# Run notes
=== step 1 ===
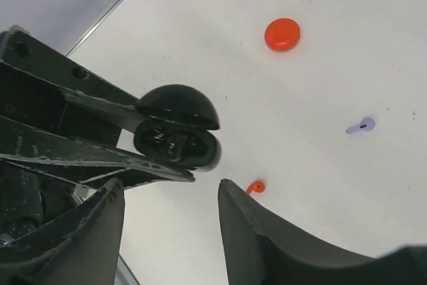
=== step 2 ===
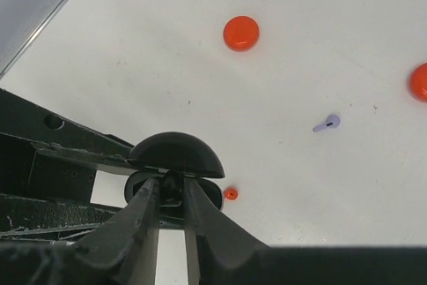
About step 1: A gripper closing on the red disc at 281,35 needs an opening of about 4.9 centimeters.
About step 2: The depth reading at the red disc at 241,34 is 46.8 centimeters.
